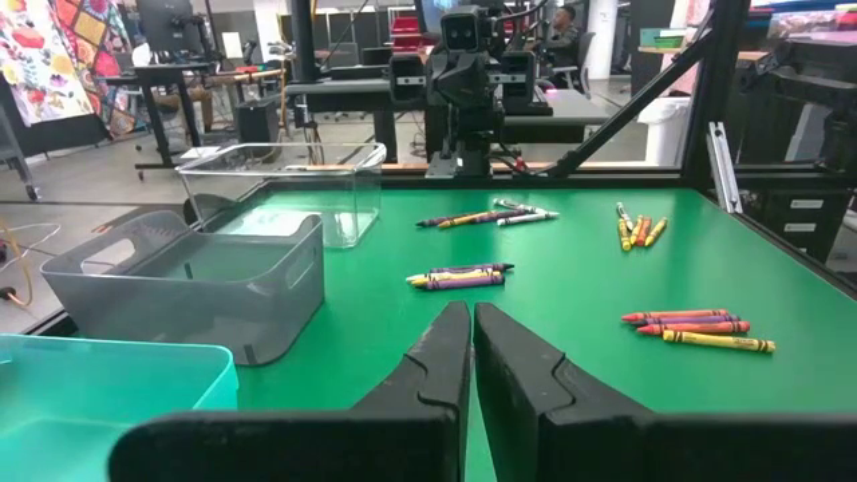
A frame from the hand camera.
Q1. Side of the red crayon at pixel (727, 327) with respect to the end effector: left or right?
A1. Right.

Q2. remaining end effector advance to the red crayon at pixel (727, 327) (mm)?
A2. Looks like 217 millimetres.

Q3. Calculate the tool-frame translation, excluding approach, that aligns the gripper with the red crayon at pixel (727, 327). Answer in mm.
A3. Go 235 millimetres right and 131 millimetres down.

